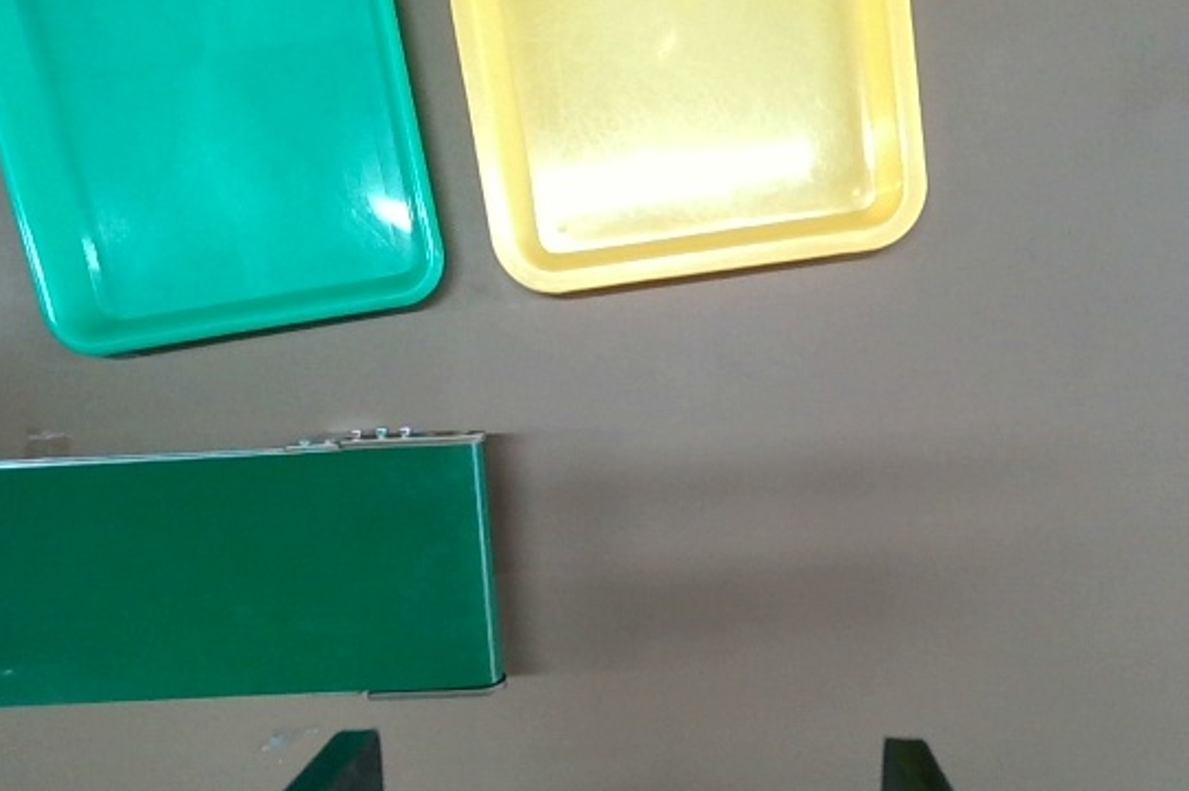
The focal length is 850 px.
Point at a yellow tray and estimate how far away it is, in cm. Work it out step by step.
Location: (693, 88)
Opposite edges: (471, 108), (915, 67)
Size in the image = √((915 − 471)² + (108 − 67)²) = 446 px
Actual size ≈ 26.2 cm
Depth = focal length × actual size ÷ size in the image = 850 × 26.2 ÷ 446 = 49.9 cm
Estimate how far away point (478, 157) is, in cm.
50.8
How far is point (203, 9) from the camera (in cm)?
51.3
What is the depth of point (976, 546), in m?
0.568
